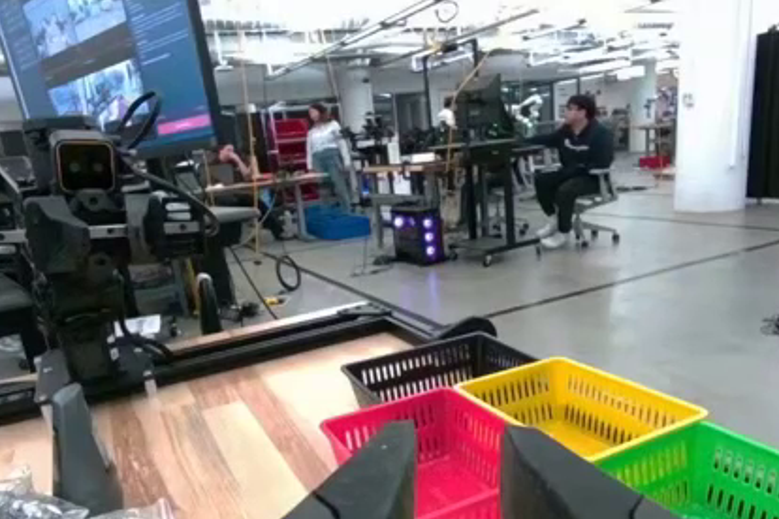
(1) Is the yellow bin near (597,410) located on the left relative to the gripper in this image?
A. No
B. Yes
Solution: A
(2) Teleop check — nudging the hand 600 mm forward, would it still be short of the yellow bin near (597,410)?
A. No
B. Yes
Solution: A
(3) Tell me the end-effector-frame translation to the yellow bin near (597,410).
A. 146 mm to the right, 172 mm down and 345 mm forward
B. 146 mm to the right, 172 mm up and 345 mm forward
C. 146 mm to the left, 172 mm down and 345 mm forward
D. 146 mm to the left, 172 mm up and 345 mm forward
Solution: A
